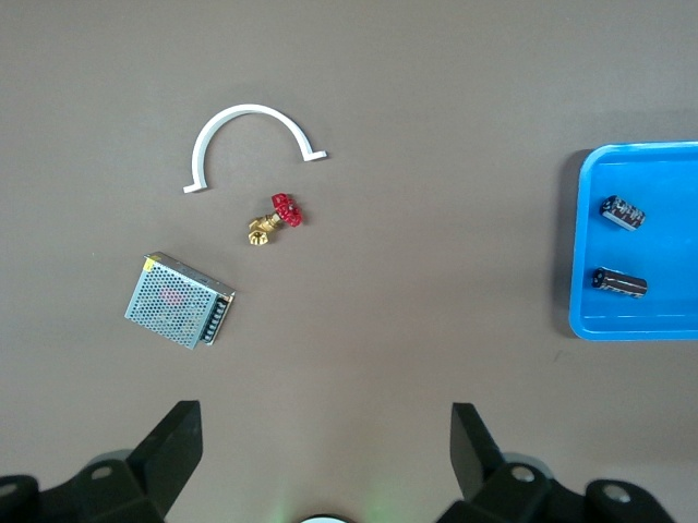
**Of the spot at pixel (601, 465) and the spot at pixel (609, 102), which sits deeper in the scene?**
The spot at pixel (601, 465)

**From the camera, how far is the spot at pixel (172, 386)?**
~0.666 m

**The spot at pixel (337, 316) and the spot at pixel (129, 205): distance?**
~0.342 m

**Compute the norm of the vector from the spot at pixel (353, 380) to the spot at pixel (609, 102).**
~0.522 m

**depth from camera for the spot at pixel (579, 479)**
~0.664 m

